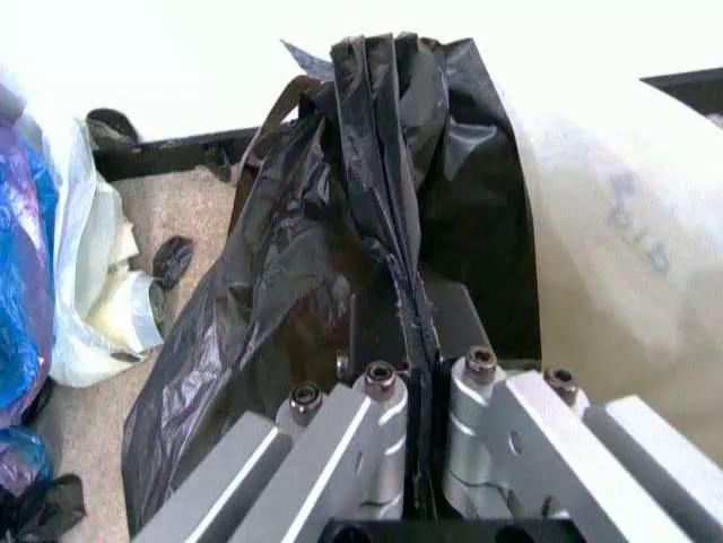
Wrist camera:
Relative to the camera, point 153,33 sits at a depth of 42 centimetres.
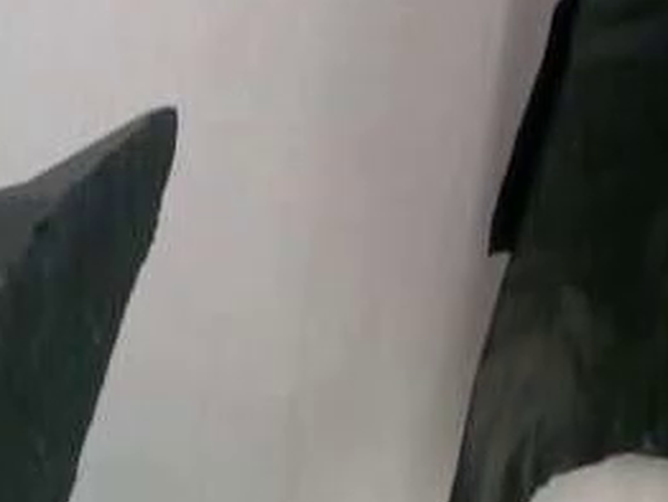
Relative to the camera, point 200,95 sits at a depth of 42 centimetres.
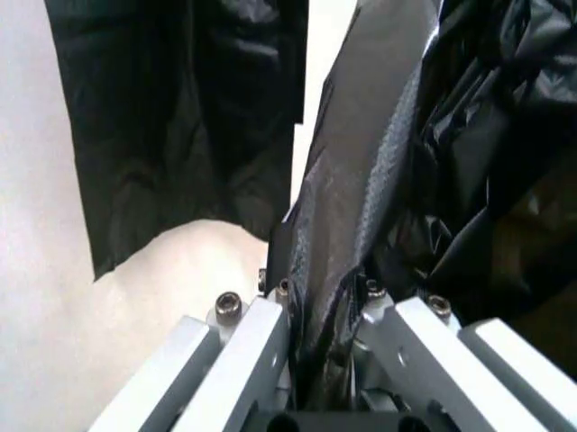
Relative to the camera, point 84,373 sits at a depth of 46 centimetres.
